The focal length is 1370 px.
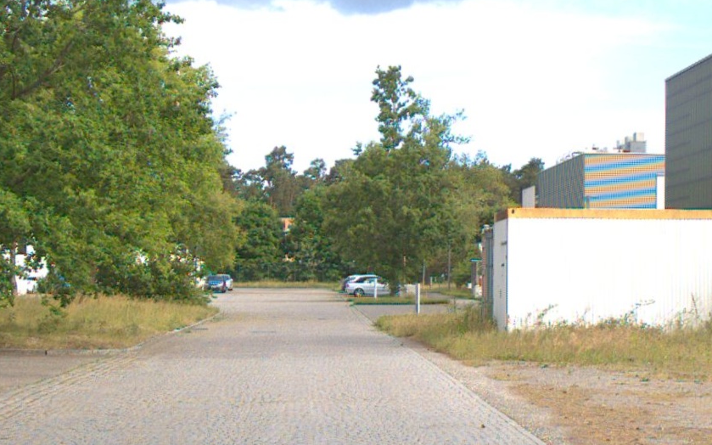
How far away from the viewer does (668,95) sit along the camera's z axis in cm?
6561

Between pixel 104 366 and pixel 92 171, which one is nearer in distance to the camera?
pixel 104 366

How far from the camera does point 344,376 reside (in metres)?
20.4

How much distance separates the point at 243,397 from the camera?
1746cm

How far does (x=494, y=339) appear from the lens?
87.7 ft

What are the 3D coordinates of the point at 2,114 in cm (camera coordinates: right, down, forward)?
(-745, -218, 2888)

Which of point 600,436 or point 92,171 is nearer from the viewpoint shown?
point 600,436

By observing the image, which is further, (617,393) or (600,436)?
(617,393)

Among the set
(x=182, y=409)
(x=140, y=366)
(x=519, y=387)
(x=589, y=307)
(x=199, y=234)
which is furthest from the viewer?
(x=199, y=234)

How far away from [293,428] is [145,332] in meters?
19.8

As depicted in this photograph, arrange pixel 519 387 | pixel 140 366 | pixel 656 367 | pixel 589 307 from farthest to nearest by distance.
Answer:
pixel 589 307
pixel 140 366
pixel 656 367
pixel 519 387

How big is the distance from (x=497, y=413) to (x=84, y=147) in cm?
1427

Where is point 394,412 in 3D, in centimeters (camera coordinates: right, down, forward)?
(43, 202, 1521)

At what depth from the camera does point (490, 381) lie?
19423 millimetres

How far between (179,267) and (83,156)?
28798mm

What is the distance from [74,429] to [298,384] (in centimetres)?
585

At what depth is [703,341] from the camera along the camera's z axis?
2627 cm

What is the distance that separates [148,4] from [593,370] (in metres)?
12.9

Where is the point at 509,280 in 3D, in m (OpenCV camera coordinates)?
(3.20, 1.15, 28.65)

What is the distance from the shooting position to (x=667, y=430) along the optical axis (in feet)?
43.9

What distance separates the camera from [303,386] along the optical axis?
61.7ft

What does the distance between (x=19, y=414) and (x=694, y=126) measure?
49.6m

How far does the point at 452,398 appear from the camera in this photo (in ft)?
55.6
